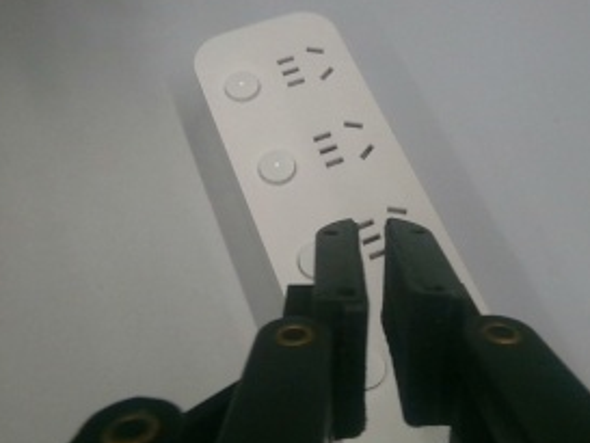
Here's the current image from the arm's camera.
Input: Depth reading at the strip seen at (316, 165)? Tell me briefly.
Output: Close to 0.191 metres.
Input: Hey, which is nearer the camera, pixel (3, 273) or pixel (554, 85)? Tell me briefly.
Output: It looks like pixel (3, 273) is nearer.
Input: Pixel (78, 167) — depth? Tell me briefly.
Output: I'd say 0.227 metres.
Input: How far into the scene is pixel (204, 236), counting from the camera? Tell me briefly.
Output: Somewhere near 0.214 metres.
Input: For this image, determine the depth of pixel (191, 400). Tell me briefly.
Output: 0.188 metres.
